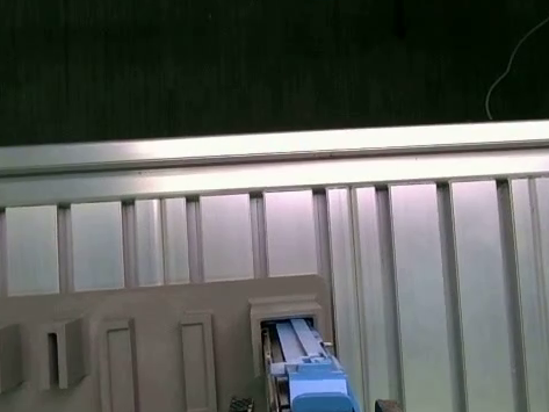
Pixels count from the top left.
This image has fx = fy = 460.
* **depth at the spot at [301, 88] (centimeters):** 111.9
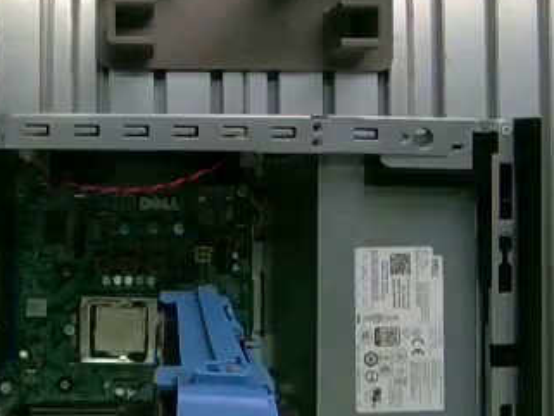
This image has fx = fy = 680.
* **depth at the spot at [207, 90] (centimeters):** 47.2
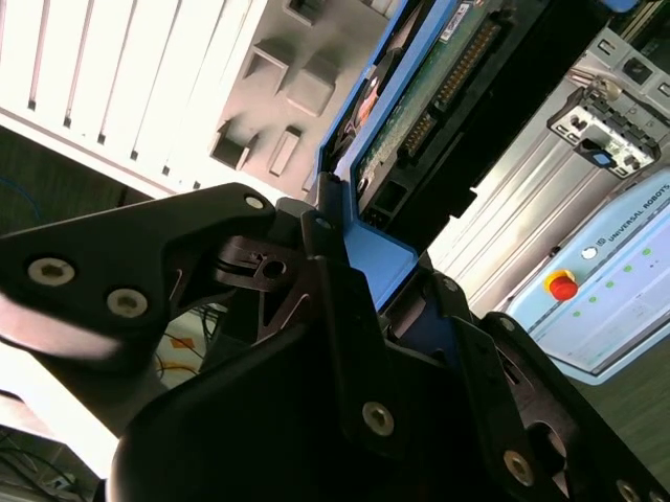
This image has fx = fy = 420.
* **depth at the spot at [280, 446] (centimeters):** 6.2
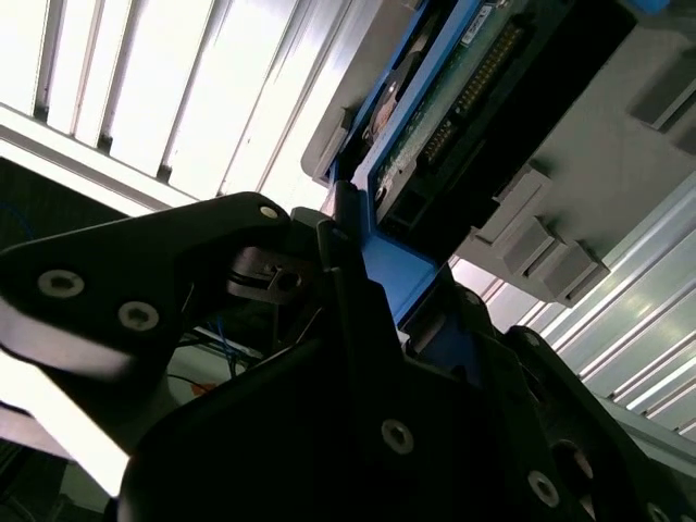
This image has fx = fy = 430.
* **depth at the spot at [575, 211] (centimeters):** 27.1
